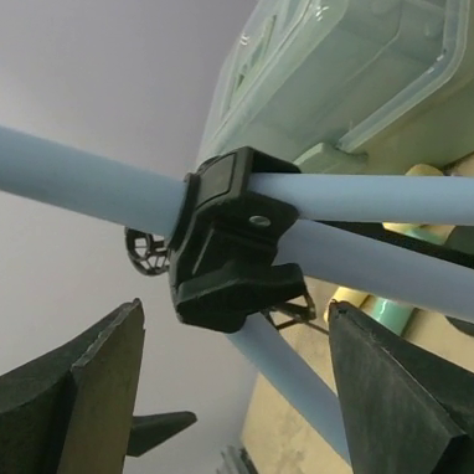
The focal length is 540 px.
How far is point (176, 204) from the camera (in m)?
0.17
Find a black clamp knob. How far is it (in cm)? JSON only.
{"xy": [228, 284], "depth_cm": 14.4}
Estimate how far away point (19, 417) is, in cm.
6.4
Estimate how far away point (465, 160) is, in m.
0.52
